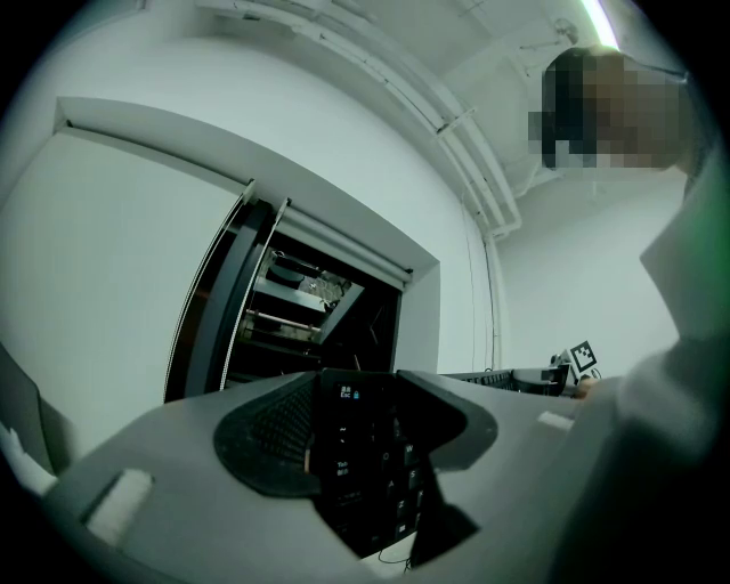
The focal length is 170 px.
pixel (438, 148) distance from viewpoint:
110.8 cm
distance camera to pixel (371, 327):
99.9 cm
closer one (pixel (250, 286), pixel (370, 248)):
pixel (250, 286)
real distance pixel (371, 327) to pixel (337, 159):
86.0 cm
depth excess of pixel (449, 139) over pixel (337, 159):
42.9 cm
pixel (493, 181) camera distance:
128.8 cm
